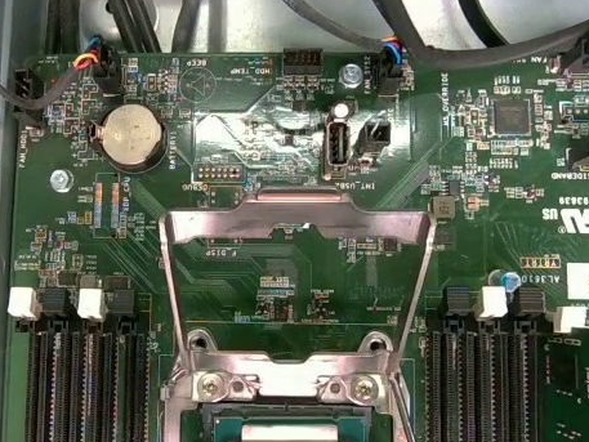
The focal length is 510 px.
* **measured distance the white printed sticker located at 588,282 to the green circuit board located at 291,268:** 9cm
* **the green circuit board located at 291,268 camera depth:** 16cm
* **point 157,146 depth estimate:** 16cm
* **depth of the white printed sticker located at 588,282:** 17cm
